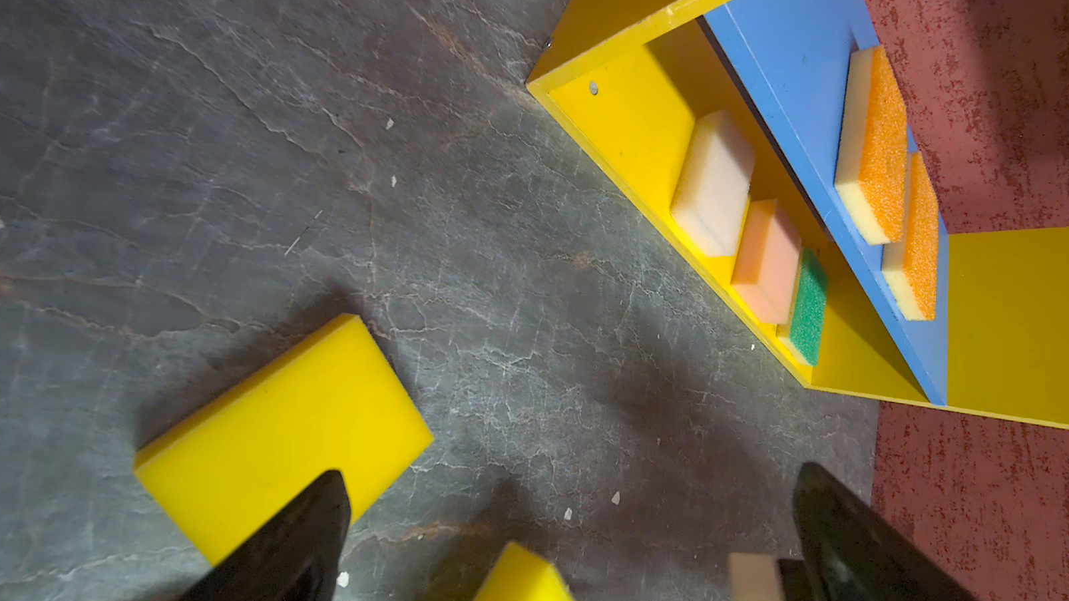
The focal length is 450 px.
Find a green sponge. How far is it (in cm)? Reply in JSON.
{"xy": [800, 333], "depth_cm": 50.8}
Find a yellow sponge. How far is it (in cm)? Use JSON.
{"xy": [321, 410], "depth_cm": 19.0}
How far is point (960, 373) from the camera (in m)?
0.473
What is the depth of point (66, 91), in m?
0.165
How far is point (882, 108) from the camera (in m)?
0.306
